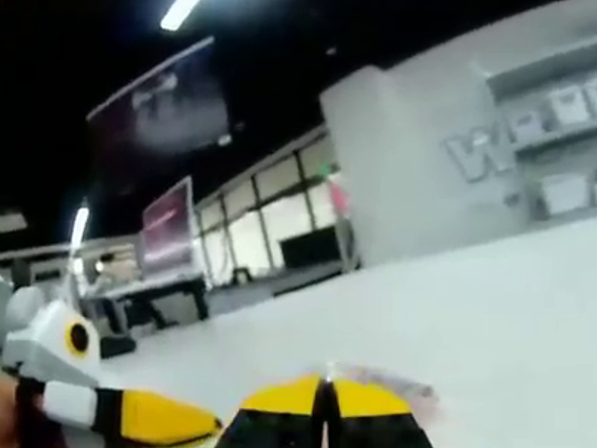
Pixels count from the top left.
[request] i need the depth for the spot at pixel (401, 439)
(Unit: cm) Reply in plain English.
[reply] That's 6.3 centimeters.
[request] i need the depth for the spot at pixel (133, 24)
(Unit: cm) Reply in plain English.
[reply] That's 183.5 centimeters.
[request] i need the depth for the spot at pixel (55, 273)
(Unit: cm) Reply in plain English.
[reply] That's 485.4 centimeters.
